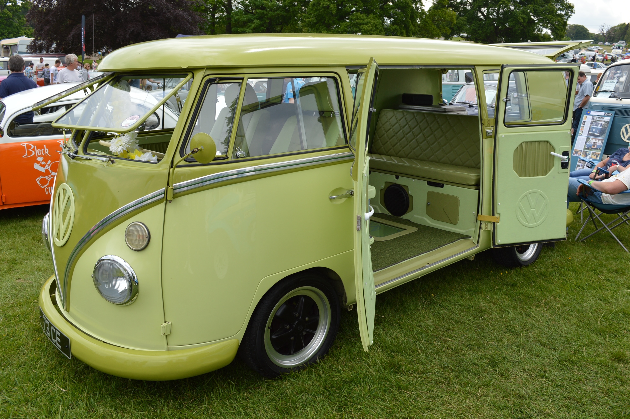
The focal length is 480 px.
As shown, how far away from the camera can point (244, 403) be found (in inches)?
111

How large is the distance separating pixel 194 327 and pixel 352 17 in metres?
28.0

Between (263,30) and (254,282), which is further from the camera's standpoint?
(263,30)

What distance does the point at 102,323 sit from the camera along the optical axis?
2588mm

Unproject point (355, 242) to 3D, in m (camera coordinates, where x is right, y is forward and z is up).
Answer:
(0.23, 2.68, -0.19)

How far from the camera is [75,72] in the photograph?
9445 mm

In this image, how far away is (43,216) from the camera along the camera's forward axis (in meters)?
6.21

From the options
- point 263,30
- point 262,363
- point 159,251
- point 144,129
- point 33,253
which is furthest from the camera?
point 263,30

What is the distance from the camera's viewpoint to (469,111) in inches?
206

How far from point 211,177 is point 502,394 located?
7.24 ft

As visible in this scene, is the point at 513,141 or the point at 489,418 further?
the point at 513,141

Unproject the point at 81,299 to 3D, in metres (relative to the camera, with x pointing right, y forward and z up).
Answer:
(-1.31, 2.66, -0.50)

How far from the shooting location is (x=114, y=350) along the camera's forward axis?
98.1 inches

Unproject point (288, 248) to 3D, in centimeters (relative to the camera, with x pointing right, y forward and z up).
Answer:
(-15, 279, -23)

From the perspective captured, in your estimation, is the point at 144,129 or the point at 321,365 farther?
the point at 144,129

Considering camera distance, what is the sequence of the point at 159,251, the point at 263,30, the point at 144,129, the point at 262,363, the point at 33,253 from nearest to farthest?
the point at 159,251 → the point at 262,363 → the point at 144,129 → the point at 33,253 → the point at 263,30

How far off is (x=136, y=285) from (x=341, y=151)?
1.42 metres

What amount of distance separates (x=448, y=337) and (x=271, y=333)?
1422 millimetres

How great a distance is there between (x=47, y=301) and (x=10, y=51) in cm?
3842

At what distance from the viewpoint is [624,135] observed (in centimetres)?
736

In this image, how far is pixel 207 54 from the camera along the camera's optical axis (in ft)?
8.10

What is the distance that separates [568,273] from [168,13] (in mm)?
22183

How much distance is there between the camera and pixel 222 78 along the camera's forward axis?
2.54 metres
